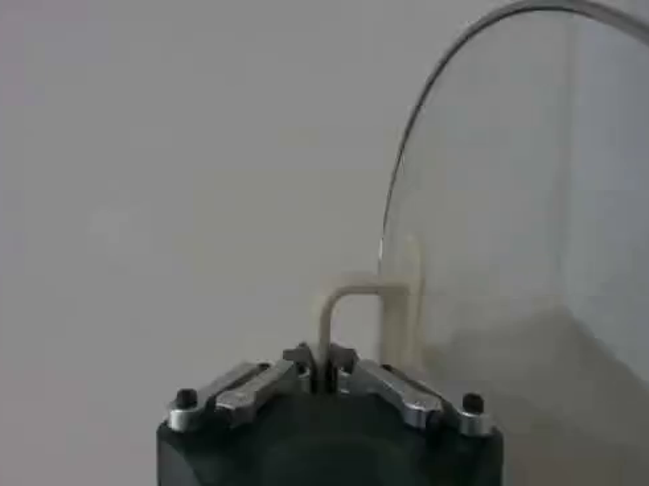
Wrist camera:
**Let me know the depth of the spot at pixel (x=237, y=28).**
18.3in.

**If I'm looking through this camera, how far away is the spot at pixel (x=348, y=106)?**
I'd estimate 19.4in.

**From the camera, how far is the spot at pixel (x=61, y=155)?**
Looks like 20.3in.

